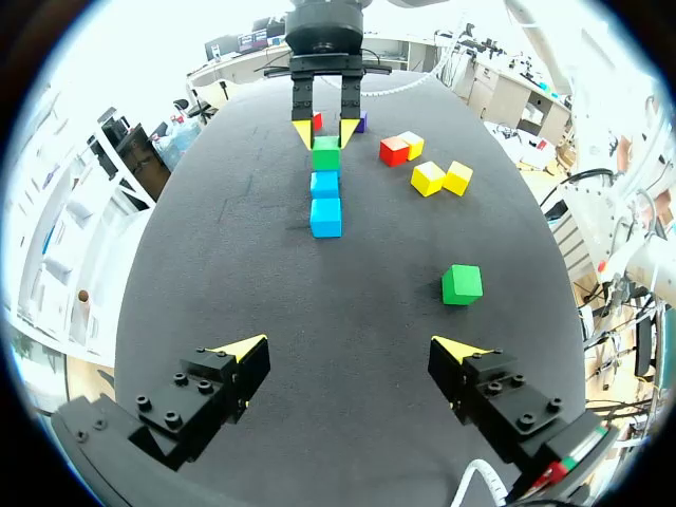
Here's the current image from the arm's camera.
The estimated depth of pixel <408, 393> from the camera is 0.168 metres.
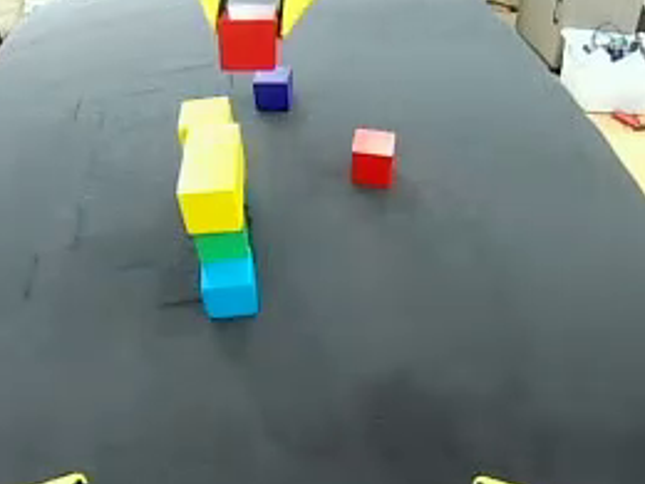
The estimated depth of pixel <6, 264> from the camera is 0.348 metres.
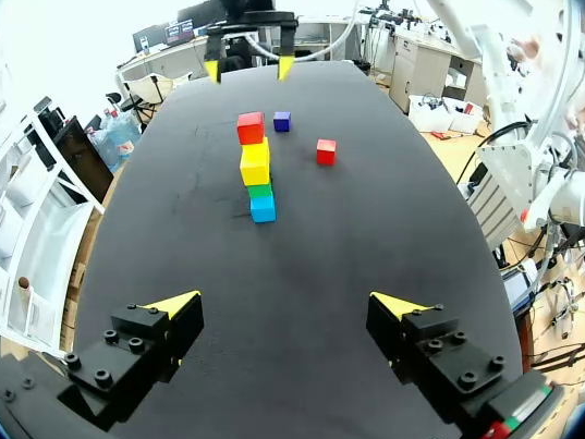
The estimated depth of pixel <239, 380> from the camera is 0.208 metres.
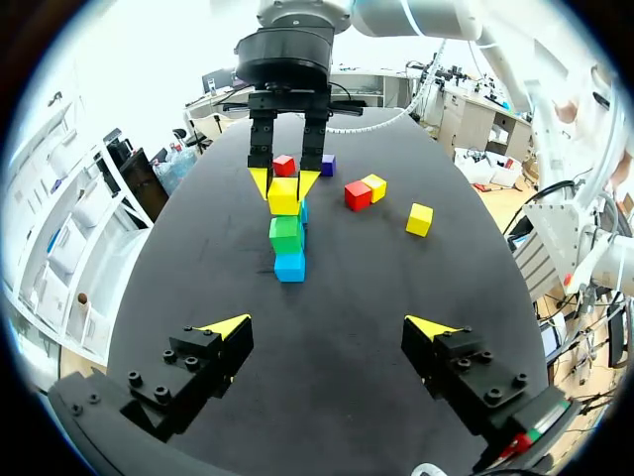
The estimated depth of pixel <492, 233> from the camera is 0.272 metres.
